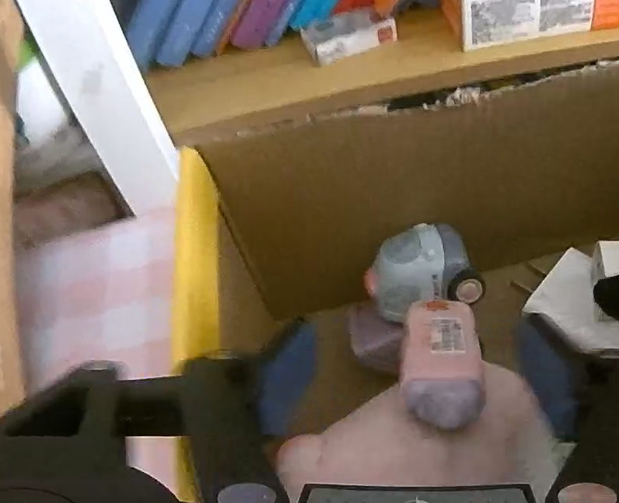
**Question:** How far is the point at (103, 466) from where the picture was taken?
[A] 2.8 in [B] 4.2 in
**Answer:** A

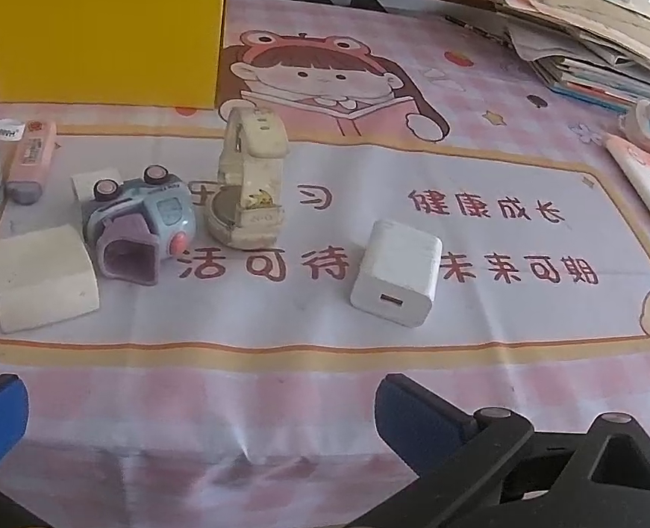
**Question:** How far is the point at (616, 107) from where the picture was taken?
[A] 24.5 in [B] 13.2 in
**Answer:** A

